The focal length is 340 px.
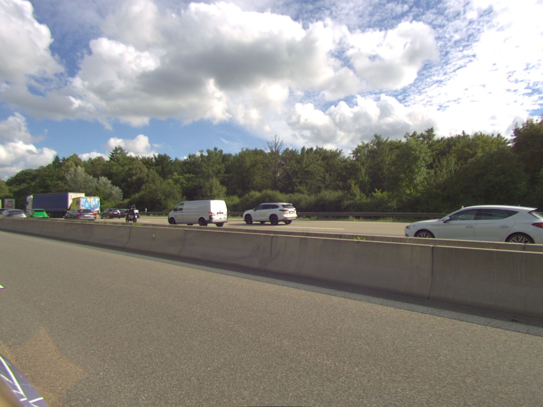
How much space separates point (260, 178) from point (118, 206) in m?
32.1

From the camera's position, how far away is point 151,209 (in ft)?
216

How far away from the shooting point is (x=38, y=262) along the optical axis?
973cm

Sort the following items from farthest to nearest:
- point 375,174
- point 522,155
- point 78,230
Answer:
point 375,174, point 522,155, point 78,230

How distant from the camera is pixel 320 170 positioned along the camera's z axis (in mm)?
70890

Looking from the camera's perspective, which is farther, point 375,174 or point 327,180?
point 327,180

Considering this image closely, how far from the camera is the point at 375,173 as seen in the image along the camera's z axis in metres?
62.1

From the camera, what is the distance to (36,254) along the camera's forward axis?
11.7 m

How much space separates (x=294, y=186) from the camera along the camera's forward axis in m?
64.3

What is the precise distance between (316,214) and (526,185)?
59.7ft

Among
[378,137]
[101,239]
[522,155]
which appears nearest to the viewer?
[101,239]

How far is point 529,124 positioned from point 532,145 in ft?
6.46

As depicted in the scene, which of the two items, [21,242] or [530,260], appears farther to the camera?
[21,242]

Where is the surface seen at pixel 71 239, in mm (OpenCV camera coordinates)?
(-9333, 1628, 15973)

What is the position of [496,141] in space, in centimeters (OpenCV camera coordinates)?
(4143, -1099, 6151)

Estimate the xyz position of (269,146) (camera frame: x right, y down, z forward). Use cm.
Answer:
(-34, -1189, 7226)

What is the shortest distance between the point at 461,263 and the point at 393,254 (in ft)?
3.38

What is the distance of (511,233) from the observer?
32.3 ft

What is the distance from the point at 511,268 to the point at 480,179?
3215cm

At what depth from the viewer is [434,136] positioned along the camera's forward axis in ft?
226

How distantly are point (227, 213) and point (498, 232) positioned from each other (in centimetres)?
1723

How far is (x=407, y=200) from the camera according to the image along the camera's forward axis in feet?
113

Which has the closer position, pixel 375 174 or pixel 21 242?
pixel 21 242
